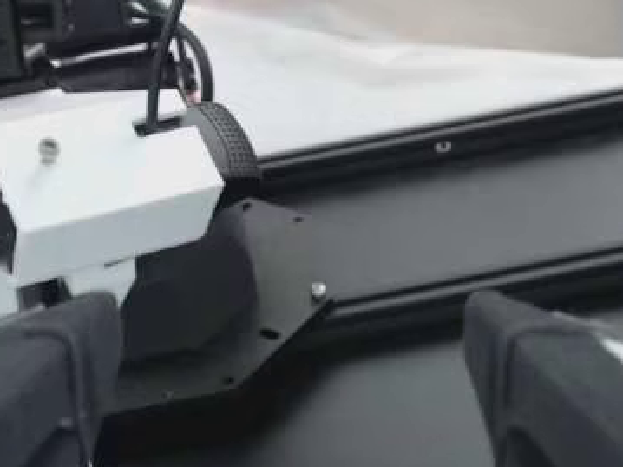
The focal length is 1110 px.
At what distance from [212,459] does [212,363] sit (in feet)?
0.160

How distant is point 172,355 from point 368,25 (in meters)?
0.403

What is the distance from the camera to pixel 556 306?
0.592 metres

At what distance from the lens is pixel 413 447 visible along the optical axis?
516 millimetres

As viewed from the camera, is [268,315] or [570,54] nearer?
[268,315]

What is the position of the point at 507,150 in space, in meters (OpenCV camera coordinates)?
(0.127, -0.054, 0.726)

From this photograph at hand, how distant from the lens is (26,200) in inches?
14.66

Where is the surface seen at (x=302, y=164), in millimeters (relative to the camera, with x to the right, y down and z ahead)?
(-6, -44, 711)

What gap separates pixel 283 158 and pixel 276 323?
0.178 meters

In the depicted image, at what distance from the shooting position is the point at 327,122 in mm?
782

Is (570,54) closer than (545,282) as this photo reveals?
No

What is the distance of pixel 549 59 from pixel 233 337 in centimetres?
37.6

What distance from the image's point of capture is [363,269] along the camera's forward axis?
63.5 centimetres

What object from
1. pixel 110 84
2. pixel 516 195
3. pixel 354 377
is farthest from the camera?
pixel 516 195

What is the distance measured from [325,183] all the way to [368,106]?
3.98 inches

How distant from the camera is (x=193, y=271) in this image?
0.536m

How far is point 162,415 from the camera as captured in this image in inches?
21.23

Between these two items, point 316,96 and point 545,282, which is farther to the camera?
point 316,96

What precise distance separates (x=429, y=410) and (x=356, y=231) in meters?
0.162

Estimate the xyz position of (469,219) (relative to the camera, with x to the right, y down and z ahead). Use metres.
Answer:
(0.094, -0.008, 0.665)

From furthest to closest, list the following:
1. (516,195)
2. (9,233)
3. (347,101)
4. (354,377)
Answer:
(347,101), (516,195), (354,377), (9,233)

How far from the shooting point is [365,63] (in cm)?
84.3

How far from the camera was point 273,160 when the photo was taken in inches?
28.15
